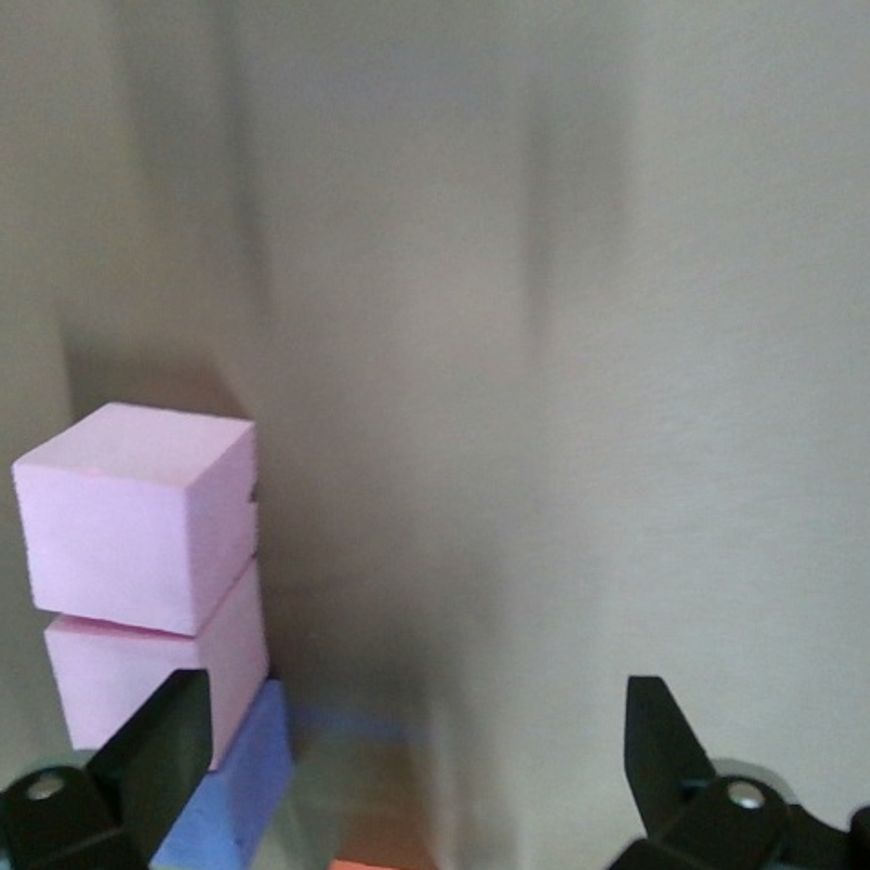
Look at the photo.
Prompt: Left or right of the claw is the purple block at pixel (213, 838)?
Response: left

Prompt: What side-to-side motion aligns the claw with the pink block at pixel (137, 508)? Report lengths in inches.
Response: left by 4

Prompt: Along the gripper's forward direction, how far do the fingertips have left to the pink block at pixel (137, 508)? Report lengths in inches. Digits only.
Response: 3

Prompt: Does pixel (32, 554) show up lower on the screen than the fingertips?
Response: no

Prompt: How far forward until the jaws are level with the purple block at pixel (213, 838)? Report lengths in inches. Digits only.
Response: 5

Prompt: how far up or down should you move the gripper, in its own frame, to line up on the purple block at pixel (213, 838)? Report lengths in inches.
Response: down by 4

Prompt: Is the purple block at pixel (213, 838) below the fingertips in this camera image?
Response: yes

